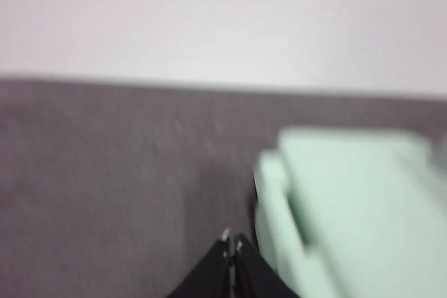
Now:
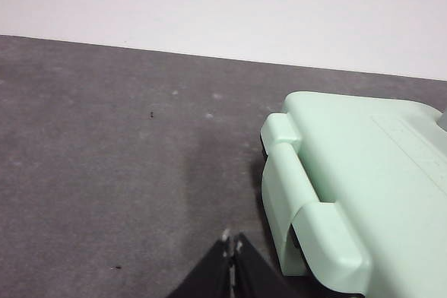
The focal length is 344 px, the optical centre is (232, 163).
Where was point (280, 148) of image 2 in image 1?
[268, 191]
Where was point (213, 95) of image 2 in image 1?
[214, 126]
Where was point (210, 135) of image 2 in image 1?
[209, 168]
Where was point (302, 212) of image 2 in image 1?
[285, 256]
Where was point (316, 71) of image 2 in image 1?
[315, 95]
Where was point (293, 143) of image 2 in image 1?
[281, 185]
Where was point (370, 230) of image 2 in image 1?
[346, 279]
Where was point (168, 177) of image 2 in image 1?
[168, 214]
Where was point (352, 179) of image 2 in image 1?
[333, 224]
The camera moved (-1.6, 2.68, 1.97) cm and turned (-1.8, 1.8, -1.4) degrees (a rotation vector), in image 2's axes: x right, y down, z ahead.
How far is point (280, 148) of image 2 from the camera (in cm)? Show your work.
Same point in image 1: (268, 191)
Lens distortion: small
Without the rotation = (268, 191) rotated by (1.8, -1.8, 1.4) degrees = (256, 181)
Disparity in y = 181 - 148 = 33 px
Pixels from centre = 181 - 163 = 18 px
Depth = (focal length × move down - pixels from centre × move ahead) / disparity = (344 × 2.68 - 18 × 1.97) / 33 = (921.92 - 35.46) / 33 = 886.46 / 33 = 26.9 cm
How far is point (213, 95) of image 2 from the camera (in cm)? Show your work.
Same point in image 1: (214, 126)
Lens distortion: small
Without the rotation = (214, 126) rotated by (1.8, -1.8, 1.4) degrees = (204, 114)
Disparity in y = 114 - 95 = 19 px
Pixels from centre = 114 - 163 = -49 px
Depth = (focal length × move down - pixels from centre × move ahead) / disparity = (344 × 2.68 - (-49) × 1.97) / 19 = (921.92 - (-96.53)) / 19 = 1018.45 / 19 = 53.6 cm
